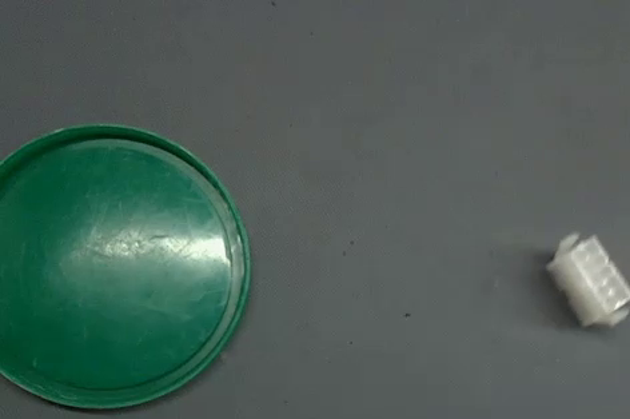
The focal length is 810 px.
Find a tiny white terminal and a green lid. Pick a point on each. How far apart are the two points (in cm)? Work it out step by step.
Tiny white terminal: pixel (591, 282), depth ≈ 25.2 cm
Green lid: pixel (114, 264), depth ≈ 25.2 cm
Gap across the image ≈ 14.8 cm
Depth gap = 25.2 − 25.2 = 0.0 cm
Straight-line distance = √(gap across the image² + depth gap²) = √(14.8² + 0.0²) = 14.8 cm
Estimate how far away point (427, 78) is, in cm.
27.4
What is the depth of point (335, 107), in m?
0.269
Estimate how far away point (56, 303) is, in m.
0.249
